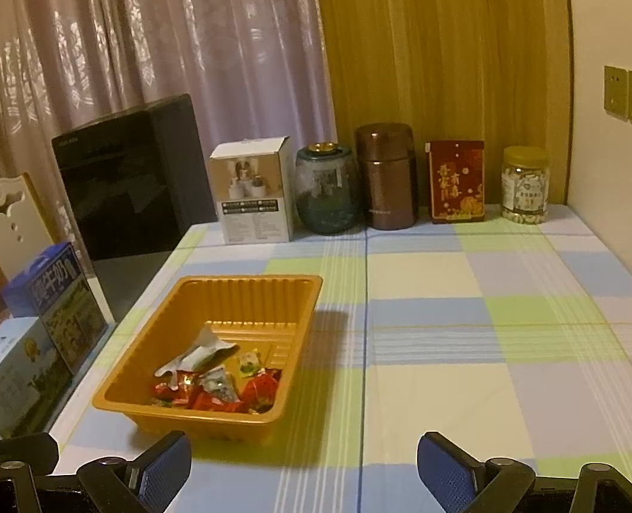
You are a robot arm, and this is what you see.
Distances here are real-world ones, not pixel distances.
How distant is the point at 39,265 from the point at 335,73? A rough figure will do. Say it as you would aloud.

Eighty-one centimetres.

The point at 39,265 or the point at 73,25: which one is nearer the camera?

The point at 39,265.

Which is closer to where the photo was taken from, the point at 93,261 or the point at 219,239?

The point at 219,239.

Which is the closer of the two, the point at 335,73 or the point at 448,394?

The point at 448,394.

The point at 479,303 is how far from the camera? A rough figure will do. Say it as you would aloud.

Sixty-one centimetres.

